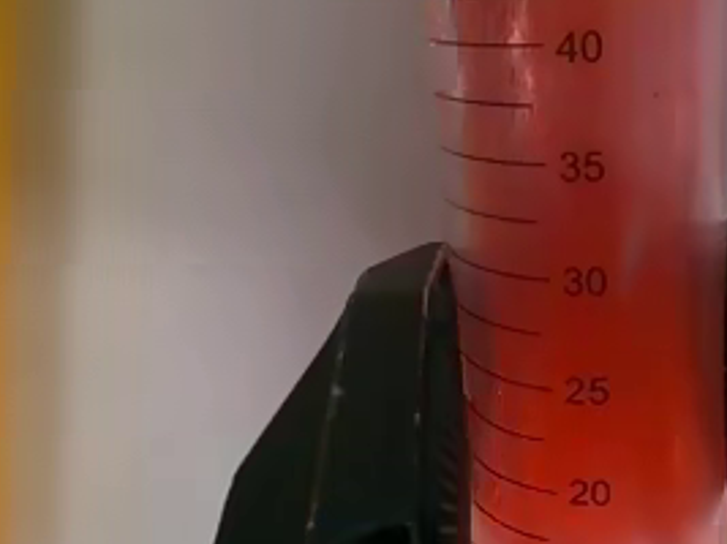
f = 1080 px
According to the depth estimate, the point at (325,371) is 3.1 inches from the camera.
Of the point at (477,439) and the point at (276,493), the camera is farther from the point at (477,439).
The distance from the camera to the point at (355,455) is 2.8 inches.
